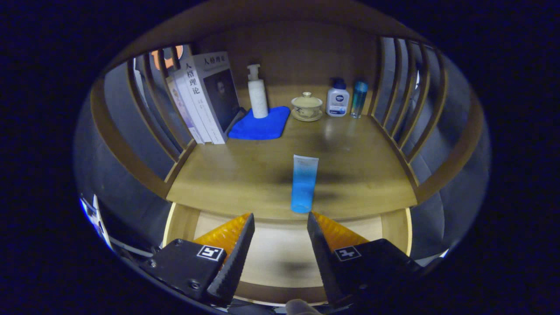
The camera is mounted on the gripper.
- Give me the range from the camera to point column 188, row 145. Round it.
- Approximately 31 centimetres
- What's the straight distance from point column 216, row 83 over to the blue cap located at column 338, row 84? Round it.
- Approximately 31 centimetres
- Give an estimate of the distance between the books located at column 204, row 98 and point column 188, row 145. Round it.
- Approximately 16 centimetres
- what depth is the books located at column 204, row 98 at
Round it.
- Approximately 22 centimetres
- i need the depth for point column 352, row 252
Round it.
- Approximately 6 centimetres
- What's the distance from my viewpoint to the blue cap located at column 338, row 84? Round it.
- Approximately 30 centimetres
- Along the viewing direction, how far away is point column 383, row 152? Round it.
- Approximately 27 centimetres
